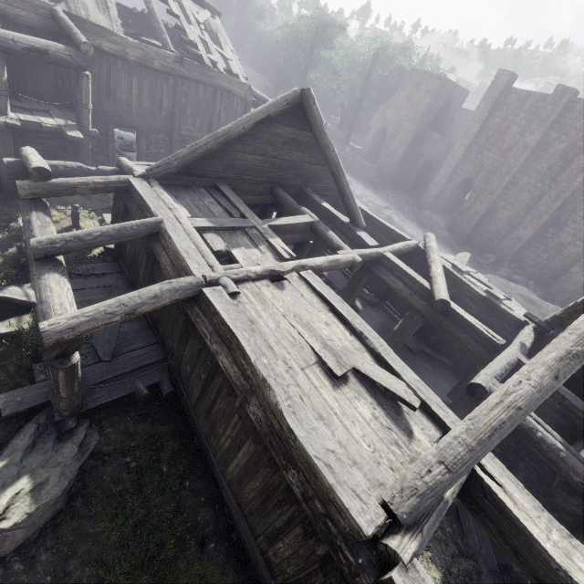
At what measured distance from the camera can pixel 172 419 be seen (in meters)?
6.84

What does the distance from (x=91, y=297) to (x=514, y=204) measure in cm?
3119

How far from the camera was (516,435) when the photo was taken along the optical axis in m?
10.1

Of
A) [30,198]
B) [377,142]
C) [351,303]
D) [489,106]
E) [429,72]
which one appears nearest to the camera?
[30,198]

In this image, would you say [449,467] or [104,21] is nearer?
[449,467]

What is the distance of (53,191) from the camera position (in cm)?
688

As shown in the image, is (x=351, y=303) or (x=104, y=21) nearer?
(x=351, y=303)

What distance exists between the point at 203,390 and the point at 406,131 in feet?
116

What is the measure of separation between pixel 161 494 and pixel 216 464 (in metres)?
1.07

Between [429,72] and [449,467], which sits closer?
[449,467]

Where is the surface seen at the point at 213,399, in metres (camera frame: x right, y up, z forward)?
(-1.56, -2.12, 5.78)

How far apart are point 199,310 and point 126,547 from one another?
422 cm

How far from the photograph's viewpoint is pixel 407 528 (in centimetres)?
346

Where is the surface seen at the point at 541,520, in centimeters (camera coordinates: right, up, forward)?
(358, -328, 419)

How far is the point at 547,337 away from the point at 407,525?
687cm

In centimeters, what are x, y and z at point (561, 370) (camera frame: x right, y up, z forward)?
(373, -109, 404)

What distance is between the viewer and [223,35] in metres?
17.2

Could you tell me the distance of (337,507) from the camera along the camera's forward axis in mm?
3576

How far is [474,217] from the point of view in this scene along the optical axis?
90.7 feet

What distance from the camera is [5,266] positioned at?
804 centimetres

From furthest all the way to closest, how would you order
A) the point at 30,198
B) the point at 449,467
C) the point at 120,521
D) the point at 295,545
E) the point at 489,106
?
the point at 489,106 → the point at 30,198 → the point at 120,521 → the point at 295,545 → the point at 449,467

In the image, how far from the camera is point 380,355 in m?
5.70

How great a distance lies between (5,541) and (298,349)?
205 inches
